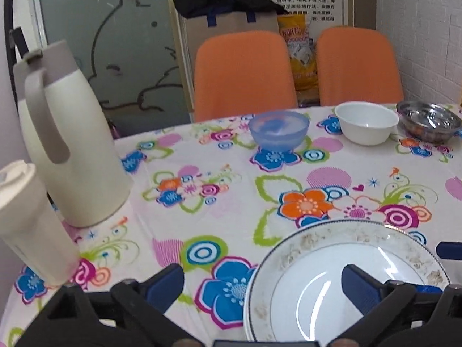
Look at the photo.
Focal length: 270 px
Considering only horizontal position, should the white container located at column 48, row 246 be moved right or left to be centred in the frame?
Right
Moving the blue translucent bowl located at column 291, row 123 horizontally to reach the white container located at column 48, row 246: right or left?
Left
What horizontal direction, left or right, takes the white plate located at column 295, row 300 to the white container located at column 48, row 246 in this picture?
Left
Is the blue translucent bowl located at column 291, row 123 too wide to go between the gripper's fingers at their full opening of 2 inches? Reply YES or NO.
YES
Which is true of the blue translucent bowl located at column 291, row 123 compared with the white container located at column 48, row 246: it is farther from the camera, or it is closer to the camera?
Farther
